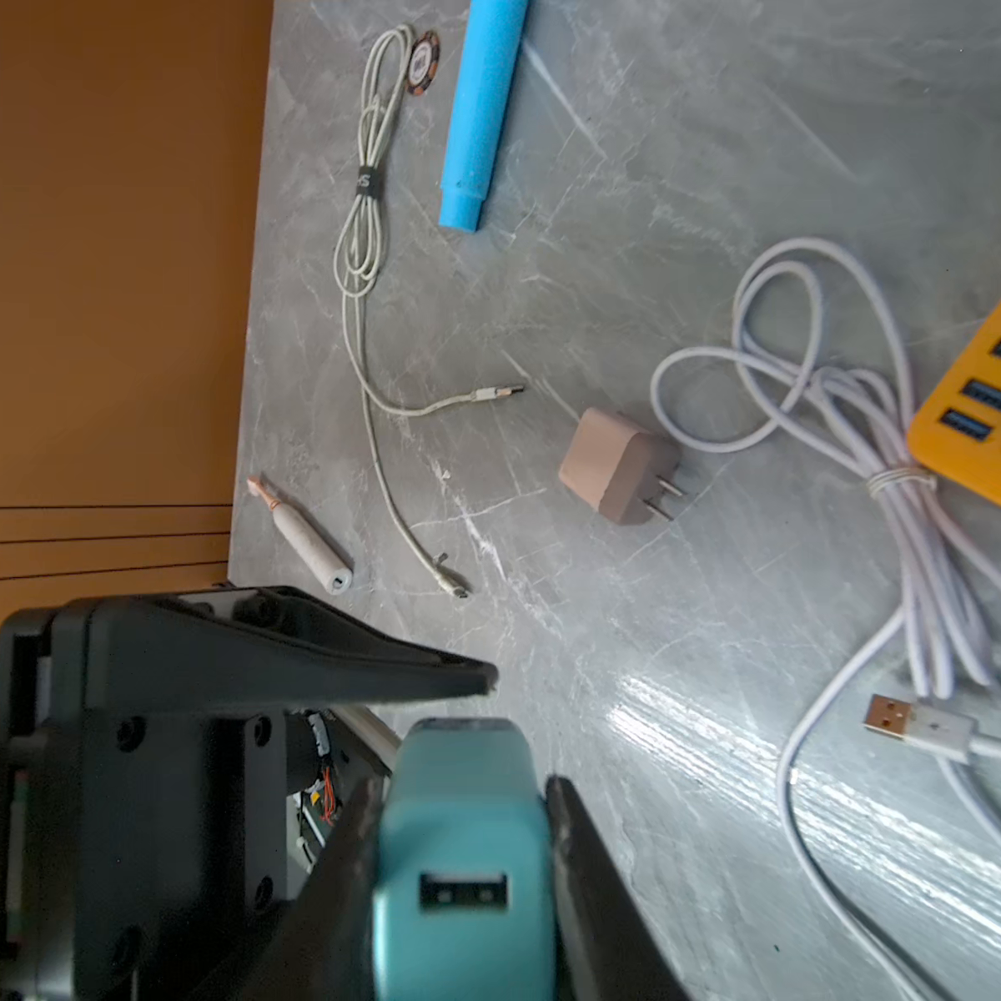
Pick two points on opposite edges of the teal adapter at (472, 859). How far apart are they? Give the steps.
Actual span ~ 2.4 cm
Opposite edges: (377, 859), (552, 859)
Span in the image = 552 - 377 = 175 px
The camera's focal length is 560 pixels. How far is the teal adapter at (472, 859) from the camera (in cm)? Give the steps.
Distance from the camera = focal length * actual span / span in the image = 560 * 2.4 / 175 = 7.7 cm
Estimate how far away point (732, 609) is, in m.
0.253
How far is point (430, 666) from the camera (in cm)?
12.3
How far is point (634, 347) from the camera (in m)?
0.291
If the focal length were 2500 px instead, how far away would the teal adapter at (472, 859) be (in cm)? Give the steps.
Distance from the camera = focal length * actual span / span in the image = 2500 * 2.4 / 175 = 34.3 cm
